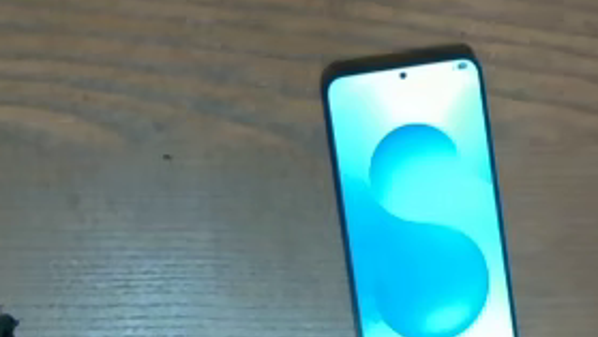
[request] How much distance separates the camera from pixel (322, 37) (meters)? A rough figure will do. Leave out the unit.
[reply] 0.32
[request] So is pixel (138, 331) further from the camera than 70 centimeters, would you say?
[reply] no
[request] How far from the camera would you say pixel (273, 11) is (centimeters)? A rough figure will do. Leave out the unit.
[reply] 31
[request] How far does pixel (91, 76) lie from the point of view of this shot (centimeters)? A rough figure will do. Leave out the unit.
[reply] 31
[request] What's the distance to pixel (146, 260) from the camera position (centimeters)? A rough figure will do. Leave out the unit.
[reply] 32
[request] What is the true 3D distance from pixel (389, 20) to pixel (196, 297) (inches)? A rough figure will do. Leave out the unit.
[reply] 6
